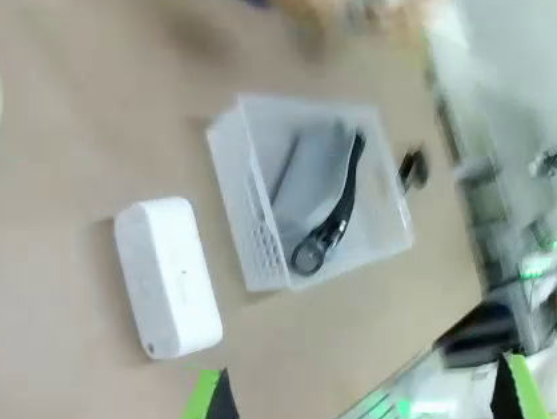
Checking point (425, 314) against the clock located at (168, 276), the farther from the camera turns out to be point (425, 314).
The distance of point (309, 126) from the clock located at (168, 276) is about 35 cm.
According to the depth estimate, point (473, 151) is 199 cm from the camera.
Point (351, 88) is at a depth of 84 cm.
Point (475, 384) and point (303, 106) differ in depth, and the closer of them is point (303, 106).
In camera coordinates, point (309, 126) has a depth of 67 cm.
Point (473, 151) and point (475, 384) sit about 134 cm from each other.
